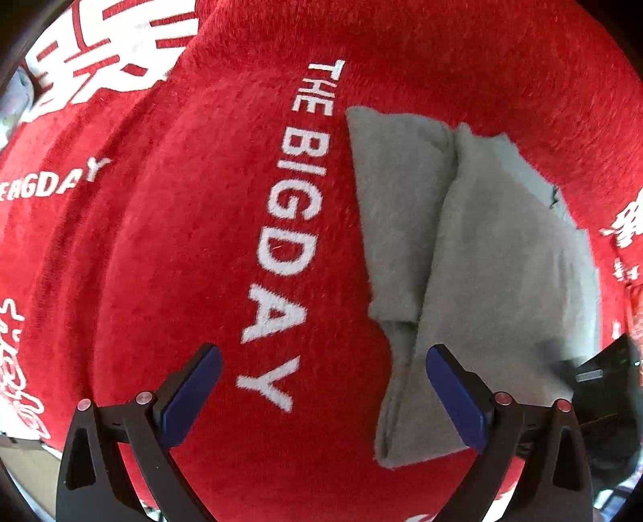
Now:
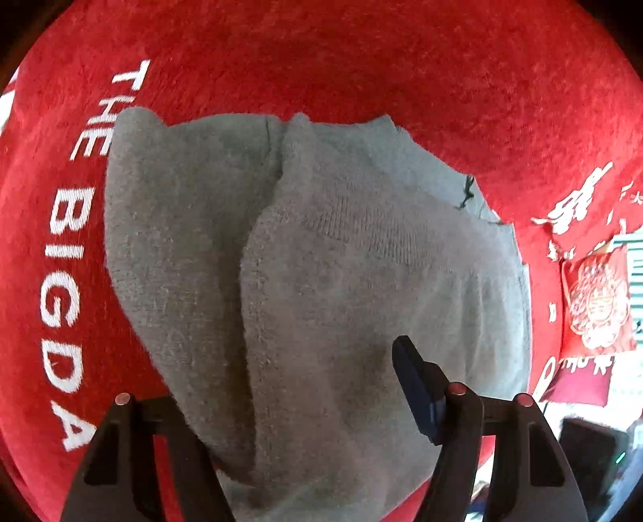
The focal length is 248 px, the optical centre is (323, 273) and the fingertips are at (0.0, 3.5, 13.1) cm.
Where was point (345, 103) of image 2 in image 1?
[479, 120]
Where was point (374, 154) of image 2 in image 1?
[500, 159]
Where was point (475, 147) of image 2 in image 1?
[559, 162]
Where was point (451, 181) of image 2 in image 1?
[543, 187]
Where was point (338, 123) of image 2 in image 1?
[477, 134]
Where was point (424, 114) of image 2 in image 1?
[526, 134]
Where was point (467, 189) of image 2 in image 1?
[554, 196]
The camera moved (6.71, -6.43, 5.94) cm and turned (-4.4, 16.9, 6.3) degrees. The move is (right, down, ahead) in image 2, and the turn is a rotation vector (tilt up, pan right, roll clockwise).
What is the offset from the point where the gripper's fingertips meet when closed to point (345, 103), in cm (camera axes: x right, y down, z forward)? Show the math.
Match in image 1: (479, 120)
Lens distortion: too large to triangulate
Estimated depth ≈ 14.0 cm
Right of the camera ≈ 1.5 cm
Down from the camera ≈ -11.7 cm
From the fingertips = (right, down, depth) − fingertips = (1.5, -11.7, 14.0) − (0.0, 3.5, 13.1) = (1.5, -15.2, 0.9) cm
Between the fingers? no
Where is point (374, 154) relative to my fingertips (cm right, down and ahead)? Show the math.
Match in image 1: (500, 159)
Lens distortion: too large to triangulate
Estimated depth ≈ 15.6 cm
Right of the camera ≈ 3.6 cm
Down from the camera ≈ -8.3 cm
From the fingertips = (right, down, depth) − fingertips = (3.6, -8.3, 15.6) − (0.0, 3.5, 13.1) = (3.6, -11.8, 2.5) cm
Between the fingers? no
